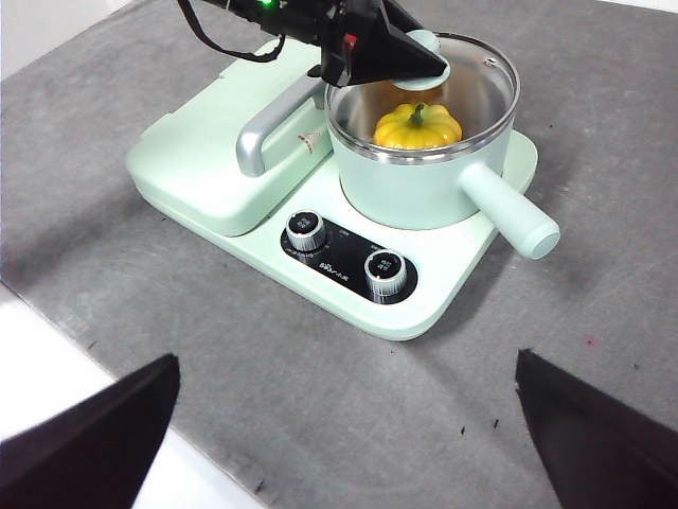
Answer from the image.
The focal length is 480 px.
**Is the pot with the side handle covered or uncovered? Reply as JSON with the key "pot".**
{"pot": "uncovered"}

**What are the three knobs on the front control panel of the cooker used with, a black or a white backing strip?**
There are only two knobs on the front panel, and they sit on a black strip.

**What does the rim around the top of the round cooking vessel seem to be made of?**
Shiny metal

**What's the distance to the pumpkin at (417, 127) from the camera position (cm)? No need to be exact.**
42

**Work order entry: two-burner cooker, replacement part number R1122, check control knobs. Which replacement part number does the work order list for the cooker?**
The work order lists part number R1122.

